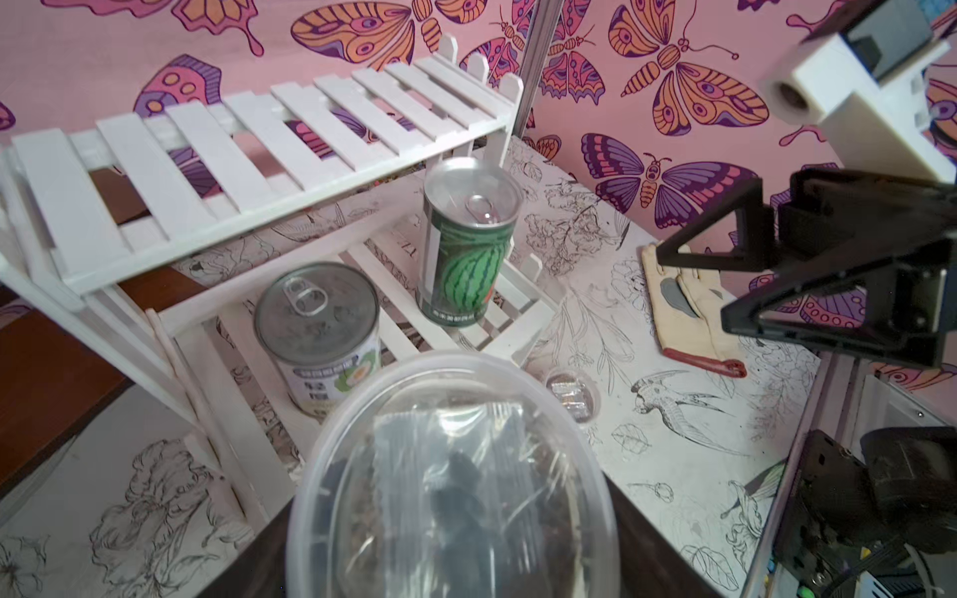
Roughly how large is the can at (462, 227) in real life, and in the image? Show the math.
Physical span ≈ 13.5 cm
Endpoints: (436, 322), (482, 160)
Span in the image = √((482 - 436)² + (322 - 160)²) = 168 px
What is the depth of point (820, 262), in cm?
17.0
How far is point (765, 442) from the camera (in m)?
0.444
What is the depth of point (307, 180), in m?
0.182
